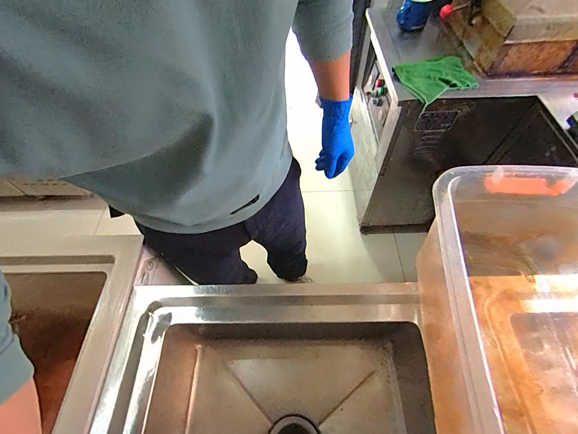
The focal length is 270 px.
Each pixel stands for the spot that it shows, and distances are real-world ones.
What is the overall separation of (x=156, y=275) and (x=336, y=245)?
1.011m

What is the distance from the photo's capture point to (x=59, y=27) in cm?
14.4

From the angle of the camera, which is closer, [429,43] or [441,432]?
[441,432]

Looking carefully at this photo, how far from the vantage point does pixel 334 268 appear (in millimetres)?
1363

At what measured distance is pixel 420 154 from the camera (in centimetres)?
99.3

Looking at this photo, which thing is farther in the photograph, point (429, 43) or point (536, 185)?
point (429, 43)

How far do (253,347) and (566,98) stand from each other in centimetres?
107.9

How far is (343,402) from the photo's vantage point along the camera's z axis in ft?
1.927

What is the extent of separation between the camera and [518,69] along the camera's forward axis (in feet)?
2.691

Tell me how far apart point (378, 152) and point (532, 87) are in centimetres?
47.9

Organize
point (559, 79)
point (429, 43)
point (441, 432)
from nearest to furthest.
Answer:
point (441, 432)
point (559, 79)
point (429, 43)

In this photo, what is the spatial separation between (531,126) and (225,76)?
3.311 ft

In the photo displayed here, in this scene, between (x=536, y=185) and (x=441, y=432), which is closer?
(x=441, y=432)

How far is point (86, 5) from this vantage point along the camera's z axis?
5.70 inches

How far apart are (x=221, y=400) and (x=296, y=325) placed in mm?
224

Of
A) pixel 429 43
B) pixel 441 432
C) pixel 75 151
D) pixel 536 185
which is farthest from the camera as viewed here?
pixel 429 43

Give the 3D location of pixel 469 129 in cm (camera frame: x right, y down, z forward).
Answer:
(75.1, -36.3, 113.9)

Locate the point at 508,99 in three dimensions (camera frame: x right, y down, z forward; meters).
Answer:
(0.749, -0.400, 0.934)

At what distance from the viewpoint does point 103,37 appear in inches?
6.15

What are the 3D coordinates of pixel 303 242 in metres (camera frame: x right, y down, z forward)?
(0.049, 0.086, 0.922)

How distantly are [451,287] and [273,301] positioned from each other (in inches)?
12.15

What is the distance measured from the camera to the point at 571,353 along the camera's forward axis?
0.434m

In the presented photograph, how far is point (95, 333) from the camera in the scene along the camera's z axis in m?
0.486
